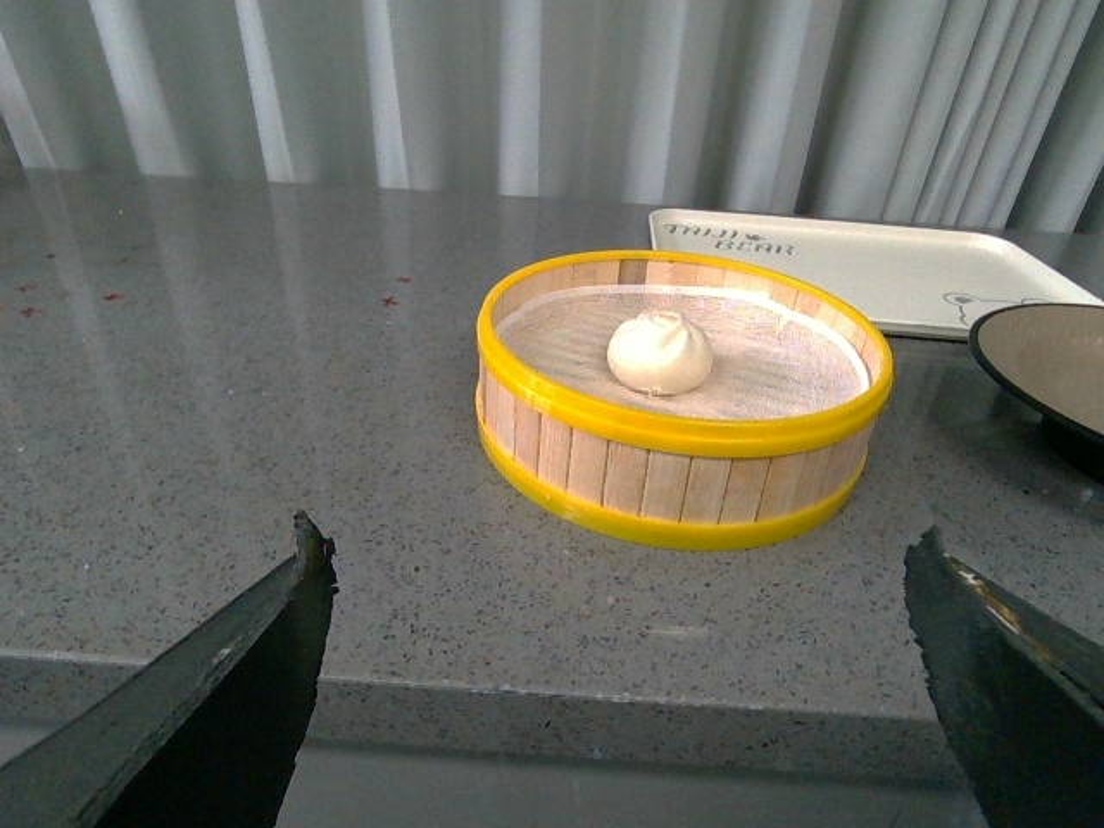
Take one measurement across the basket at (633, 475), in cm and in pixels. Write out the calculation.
Physical size ~ 18.8 cm
Edges: (478, 384), (875, 417)
Size in the image = sqrt((875 - 478)**2 + (417 - 384)**2) = 398 px
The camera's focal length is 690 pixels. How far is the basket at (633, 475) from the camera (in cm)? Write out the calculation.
Depth = focal length * physical size / size in the image = 690 * 18.8 / 398 = 32.6 cm
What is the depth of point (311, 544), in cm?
9.4
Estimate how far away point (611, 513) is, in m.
0.310
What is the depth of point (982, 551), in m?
0.323
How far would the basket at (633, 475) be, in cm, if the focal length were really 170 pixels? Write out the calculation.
Depth = focal length * physical size / size in the image = 170 * 18.8 / 398 = 8.0 cm
